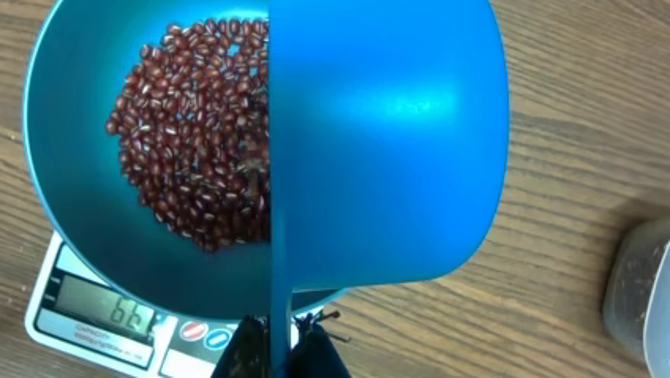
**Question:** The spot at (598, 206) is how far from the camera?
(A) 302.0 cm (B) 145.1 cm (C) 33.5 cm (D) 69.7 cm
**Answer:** C

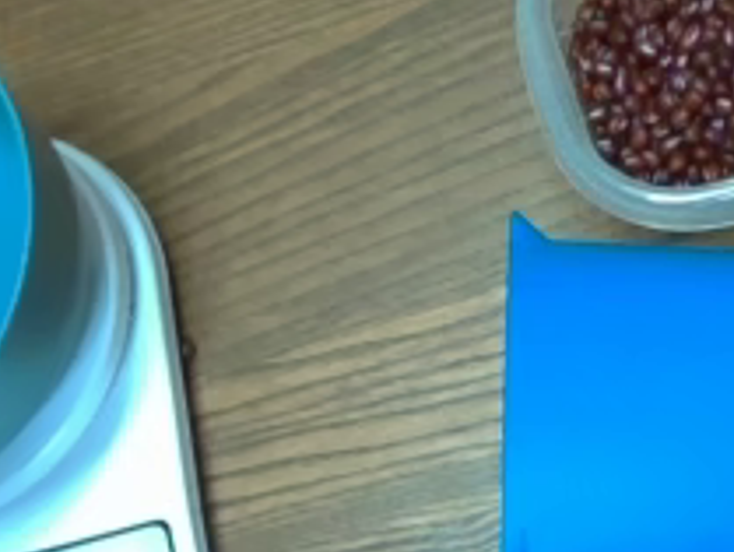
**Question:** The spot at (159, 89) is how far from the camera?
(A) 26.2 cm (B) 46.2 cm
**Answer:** B

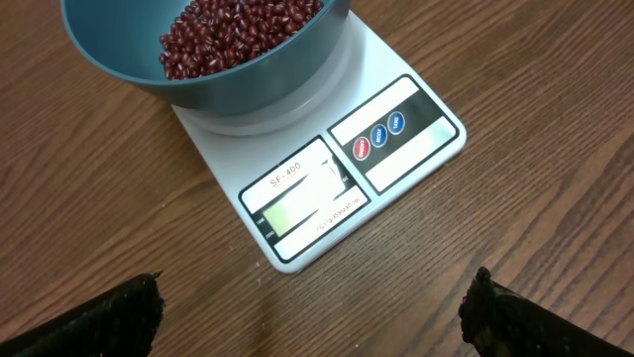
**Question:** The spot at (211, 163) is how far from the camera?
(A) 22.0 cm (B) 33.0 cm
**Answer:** A

